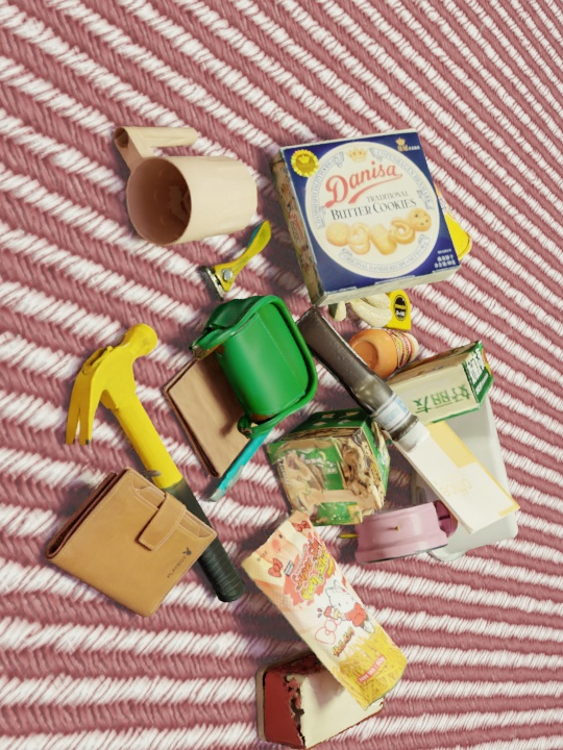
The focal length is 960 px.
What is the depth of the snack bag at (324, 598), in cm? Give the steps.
Edge pixels: (269, 535), (393, 686)
Real size ≈ 21.3 cm
Size in pixels = √((393 - 269)² + (686 - 535)²) = 195 px
Depth = focal length · real size / size in pixels = 960 · 21.3 / 195 = 104.9 cm
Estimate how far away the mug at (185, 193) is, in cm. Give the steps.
Edge pixels: (125, 186), (257, 186)
Real size ≈ 12.9 cm
Size in pixels = 257 - 125 = 132 px
Depth = focal length · real size / size in pixels = 960 · 12.9 / 132 = 93.8 cm
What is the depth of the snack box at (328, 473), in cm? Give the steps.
Edge pixels: (267, 458), (390, 458)
Real size ≈ 14.2 cm
Size in pixels = 390 - 267 = 123 px
Depth = focal length · real size / size in pixels = 960 · 14.2 / 123 = 110.8 cm
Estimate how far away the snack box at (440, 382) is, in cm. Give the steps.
Edge pixels: (389, 385), (485, 354)
Real size ≈ 12.7 cm
Size in pixels = √((485 - 389)² + (385 - 354)²) = 101 px
Depth = focal length · real size / size in pixels = 960 · 12.7 / 101 = 120.7 cm
